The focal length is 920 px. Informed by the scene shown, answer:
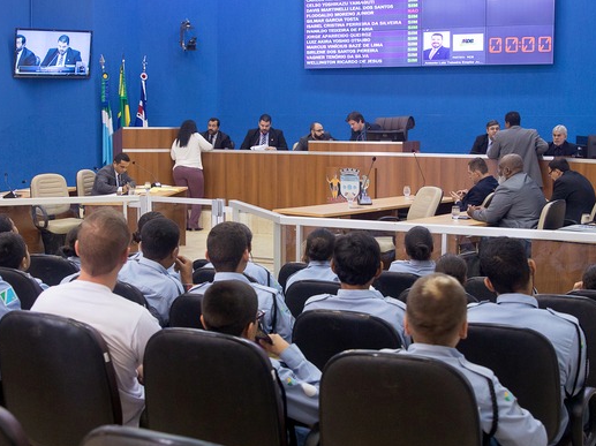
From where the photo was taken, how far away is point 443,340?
2338 millimetres

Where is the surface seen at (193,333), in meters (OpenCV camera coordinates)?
(-0.27, 0.28, 2.32)

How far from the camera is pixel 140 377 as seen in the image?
2.63 m

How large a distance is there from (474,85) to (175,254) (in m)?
9.27

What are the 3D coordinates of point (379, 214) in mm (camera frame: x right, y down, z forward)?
(775, -76, 8747)

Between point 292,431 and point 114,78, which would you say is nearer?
point 292,431

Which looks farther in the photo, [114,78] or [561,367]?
[114,78]

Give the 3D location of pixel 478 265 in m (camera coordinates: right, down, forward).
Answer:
(1.08, 0.25, 5.51)

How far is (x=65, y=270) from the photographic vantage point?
4.70 metres

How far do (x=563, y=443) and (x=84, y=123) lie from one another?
10.8 meters

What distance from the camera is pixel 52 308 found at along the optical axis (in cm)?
272

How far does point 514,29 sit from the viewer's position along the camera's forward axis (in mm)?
12094

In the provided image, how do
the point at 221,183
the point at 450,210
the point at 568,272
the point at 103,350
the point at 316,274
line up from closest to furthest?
the point at 103,350, the point at 316,274, the point at 568,272, the point at 450,210, the point at 221,183

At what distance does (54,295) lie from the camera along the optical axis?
2764mm

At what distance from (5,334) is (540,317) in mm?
1620

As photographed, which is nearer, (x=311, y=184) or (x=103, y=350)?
(x=103, y=350)

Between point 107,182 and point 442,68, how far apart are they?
560cm

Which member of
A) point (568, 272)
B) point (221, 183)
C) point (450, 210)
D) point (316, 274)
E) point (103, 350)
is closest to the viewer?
point (103, 350)

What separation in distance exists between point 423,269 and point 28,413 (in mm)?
2665

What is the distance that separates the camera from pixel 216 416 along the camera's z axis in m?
2.38

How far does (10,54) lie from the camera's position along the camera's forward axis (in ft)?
39.0

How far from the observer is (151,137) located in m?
12.0

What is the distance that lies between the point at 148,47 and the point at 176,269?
971 cm
